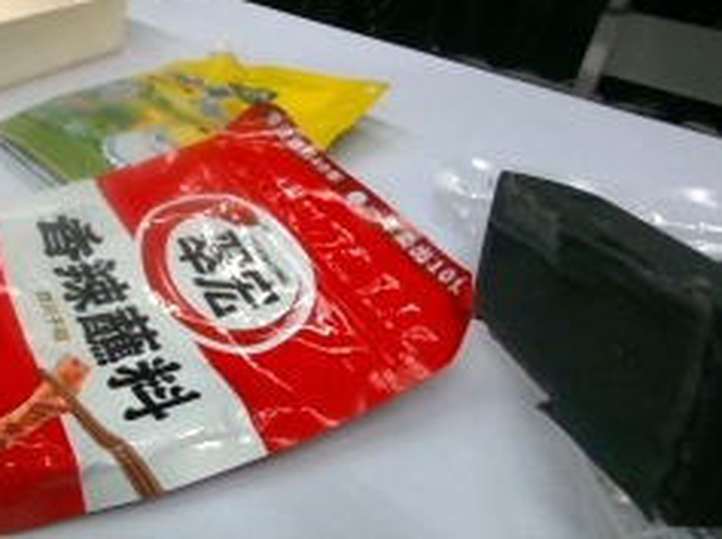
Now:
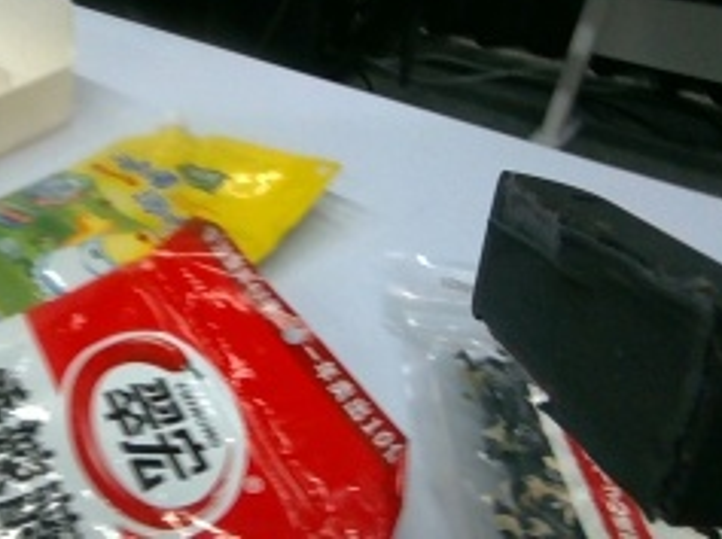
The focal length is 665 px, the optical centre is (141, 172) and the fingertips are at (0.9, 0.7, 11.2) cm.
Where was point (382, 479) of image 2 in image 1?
[446, 306]
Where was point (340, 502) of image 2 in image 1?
[405, 325]
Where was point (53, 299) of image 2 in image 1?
[122, 168]
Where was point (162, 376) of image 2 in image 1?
[232, 228]
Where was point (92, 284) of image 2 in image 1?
[160, 157]
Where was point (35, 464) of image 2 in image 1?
[112, 292]
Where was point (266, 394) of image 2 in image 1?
[332, 243]
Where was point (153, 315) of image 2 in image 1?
[220, 182]
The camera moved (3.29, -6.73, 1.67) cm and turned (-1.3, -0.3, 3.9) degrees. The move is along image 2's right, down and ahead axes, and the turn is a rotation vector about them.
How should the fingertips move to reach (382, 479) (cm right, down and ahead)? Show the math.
Same point in image 1: (446, 306)
Lens distortion: small
Without the rotation = (446, 306) rotated by (1.3, 0.3, -3.9) degrees = (457, 270)
Shift in y = 270 - 479 = -209 px
Pixels from centre = 270 - 172 = 98 px
Depth = (focal length * move down - pixels from centre * move ahead) / shift = (665 * (-6.73) - 98 * 1.67) / (-209) = (-4475.45 - 163.66) / (-209) = -4639.11 / (-209) = 22.2 cm
Right of the camera ~ 8.1 cm
Down from the camera ~ 10.4 cm
From the fingertips = (right, down, depth) - fingertips = (8.1, 10.4, 22.2) - (0.9, 0.7, 11.2) = (7.2, 9.7, 11.0) cm
Would the fingertips close on that exact spot? no
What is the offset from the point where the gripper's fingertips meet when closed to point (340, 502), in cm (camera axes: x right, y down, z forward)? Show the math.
Same point in image 1: (405, 325)
Lens distortion: small
Without the rotation = (405, 325) rotated by (1.3, 0.3, -3.9) degrees = (417, 291)
Shift in y = 291 - 502 = -211 px
Pixels from centre = 291 - 172 = 119 px
Depth = (focal length * move down - pixels from centre * move ahead) / shift = (665 * (-6.73) - 119 * 1.67) / (-211) = (-4475.45 - 198.73) / (-211) = -4674.18 / (-211) = 22.2 cm
Right of the camera = (x - centre x) * depth / focal length = (340 - 141) * 22.2 / 665 = 6.6 cm
Down from the camera = (y - centre y) * depth / focal length = (502 - 172) * 22.2 / 665 = 11.0 cm
From the fingertips = (right, down, depth) - fingertips = (6.6, 11.0, 22.2) - (0.9, 0.7, 11.2) = (5.7, 10.3, 11.0) cm
Would the fingertips close on that exact spot? no
